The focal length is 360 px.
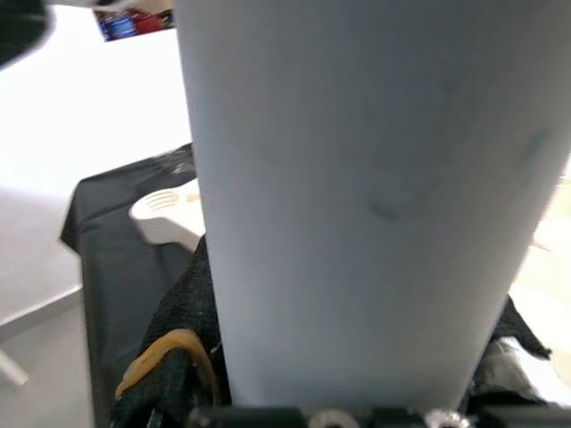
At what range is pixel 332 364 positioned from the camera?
61 millimetres

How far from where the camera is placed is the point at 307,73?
0.141 ft

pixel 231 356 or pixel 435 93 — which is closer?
pixel 435 93

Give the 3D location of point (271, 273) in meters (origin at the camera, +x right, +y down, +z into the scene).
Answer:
(-0.002, 0.010, 0.056)

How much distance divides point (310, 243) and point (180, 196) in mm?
360

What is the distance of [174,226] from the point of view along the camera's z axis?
1.161 ft

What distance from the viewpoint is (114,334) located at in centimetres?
28.0

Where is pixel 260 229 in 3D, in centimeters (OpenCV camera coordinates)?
(-0.4, 0.3, 5.4)

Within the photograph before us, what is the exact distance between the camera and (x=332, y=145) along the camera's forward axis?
4.6 centimetres

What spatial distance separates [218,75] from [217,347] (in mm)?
46

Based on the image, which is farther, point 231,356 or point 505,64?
point 231,356

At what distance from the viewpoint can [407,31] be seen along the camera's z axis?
40 millimetres

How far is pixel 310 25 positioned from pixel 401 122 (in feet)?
0.051

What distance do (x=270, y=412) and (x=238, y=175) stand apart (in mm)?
35

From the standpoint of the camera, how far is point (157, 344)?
0.063 meters

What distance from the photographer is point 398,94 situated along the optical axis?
0.138 ft

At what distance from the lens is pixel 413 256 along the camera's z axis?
0.051 meters

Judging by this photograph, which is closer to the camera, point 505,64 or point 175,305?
point 505,64

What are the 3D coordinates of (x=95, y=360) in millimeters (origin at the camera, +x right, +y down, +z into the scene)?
(-138, 112, 261)

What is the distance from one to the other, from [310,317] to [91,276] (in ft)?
1.164

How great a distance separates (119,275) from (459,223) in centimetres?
35.4
